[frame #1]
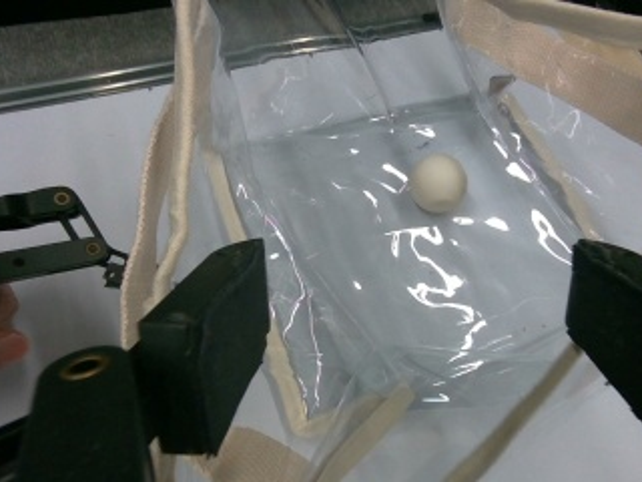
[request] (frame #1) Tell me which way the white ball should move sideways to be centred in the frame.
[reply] Left
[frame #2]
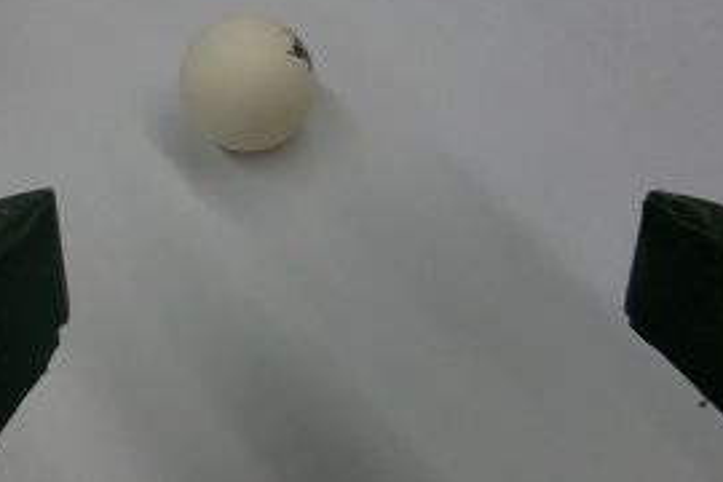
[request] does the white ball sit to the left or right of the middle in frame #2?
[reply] Left
